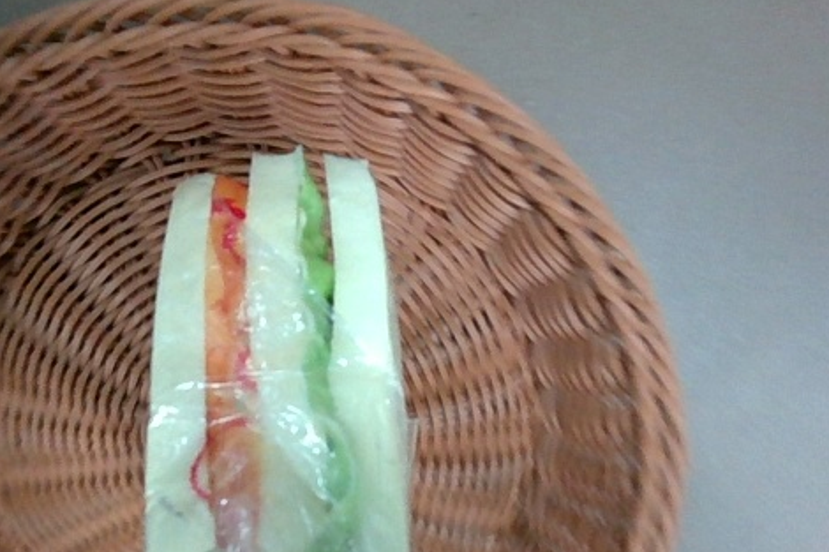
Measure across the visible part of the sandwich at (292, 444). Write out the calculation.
True size ≈ 4.3 cm
Endpoints: (146, 446), (410, 443)
Size in the image = √((410 − 146)² + (446 − 443)²) = 264 px
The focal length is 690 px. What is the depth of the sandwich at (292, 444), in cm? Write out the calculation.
Depth = focal length × true size / size in the image = 690 × 4.3 / 264 = 11.2 cm
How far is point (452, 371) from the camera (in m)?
0.25
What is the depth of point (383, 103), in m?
0.21
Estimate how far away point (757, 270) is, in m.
0.25
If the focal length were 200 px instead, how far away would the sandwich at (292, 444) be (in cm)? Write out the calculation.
Depth = focal length × true size / size in the image = 200 × 4.3 / 264 = 3.3 cm
